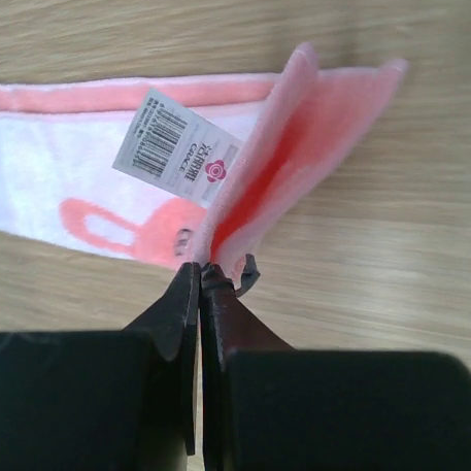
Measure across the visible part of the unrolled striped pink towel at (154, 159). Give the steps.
True size ≈ 13.3 cm
Endpoints: (148, 78), (162, 265)
Size in pixels = √((162 − 148)² + (265 − 78)²) = 188 px
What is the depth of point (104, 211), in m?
0.318
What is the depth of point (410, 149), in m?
0.208
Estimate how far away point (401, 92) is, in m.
0.204
